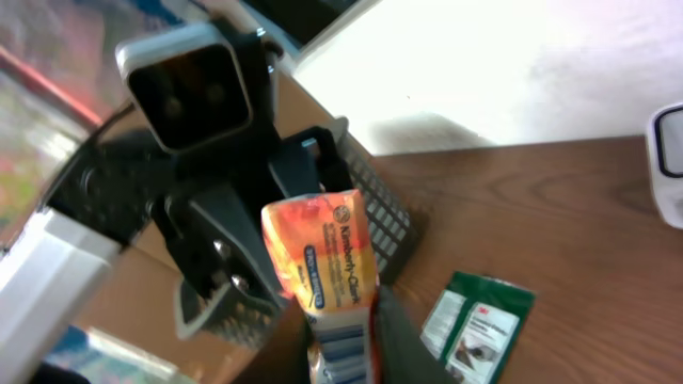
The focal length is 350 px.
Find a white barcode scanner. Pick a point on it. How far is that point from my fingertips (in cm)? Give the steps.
Where the fingertips would meet: at (337, 317), depth: about 9.5 cm
White barcode scanner: at (665, 128), depth: about 38.1 cm
Forward = object depth - fingertip depth = 38.1 - 9.5 = 28.6 cm
Right of the fingertips: about 36.3 cm
Down from the fingertips: about -10.3 cm
Total distance = sqrt(forward^2 + right^2 + down^2) = sqrt(28.6^2 + 36.3^2 + (-10.3)^2) = 47.3 cm
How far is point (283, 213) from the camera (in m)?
0.080
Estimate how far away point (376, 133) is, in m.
0.984
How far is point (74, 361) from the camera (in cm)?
80.3
